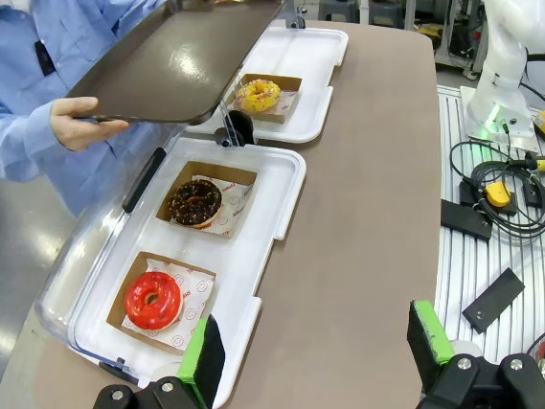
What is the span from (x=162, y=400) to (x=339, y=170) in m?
0.564

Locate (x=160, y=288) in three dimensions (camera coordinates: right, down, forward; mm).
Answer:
(-165, 122, 481)

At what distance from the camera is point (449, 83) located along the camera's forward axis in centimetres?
213.5

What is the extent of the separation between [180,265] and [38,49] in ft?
1.591

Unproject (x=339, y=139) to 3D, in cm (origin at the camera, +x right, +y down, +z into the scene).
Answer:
(13.0, -12.7, 65.9)

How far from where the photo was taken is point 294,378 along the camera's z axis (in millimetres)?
425

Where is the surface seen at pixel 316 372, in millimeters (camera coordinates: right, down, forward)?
(58, 225, 427)

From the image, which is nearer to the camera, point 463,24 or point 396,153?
point 396,153

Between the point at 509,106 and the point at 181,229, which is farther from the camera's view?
the point at 509,106

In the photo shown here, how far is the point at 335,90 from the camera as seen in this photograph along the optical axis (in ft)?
2.461

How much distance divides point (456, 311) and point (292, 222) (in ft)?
1.194

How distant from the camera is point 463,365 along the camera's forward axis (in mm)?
85

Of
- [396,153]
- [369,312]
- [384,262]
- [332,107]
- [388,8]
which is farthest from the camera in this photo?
[388,8]

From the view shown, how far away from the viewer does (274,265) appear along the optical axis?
0.524 metres

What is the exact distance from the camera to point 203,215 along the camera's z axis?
557 millimetres

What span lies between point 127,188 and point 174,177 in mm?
236

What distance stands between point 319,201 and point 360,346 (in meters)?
0.249

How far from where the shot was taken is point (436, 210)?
54.5 centimetres

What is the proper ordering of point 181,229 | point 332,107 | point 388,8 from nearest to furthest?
point 181,229
point 332,107
point 388,8

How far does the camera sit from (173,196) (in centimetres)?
58.2

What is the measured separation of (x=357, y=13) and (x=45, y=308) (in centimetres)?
265.3

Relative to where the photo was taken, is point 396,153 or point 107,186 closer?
point 107,186

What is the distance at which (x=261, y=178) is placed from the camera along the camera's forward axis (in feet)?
2.009
